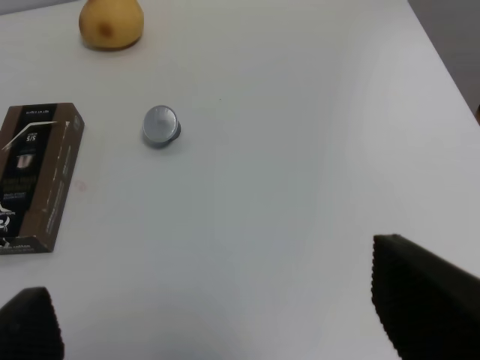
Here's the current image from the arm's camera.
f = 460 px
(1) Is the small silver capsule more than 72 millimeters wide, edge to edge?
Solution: No.
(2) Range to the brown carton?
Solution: Its depth is about 390 millimeters.
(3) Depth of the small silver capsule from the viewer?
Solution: 423 millimeters from the camera.
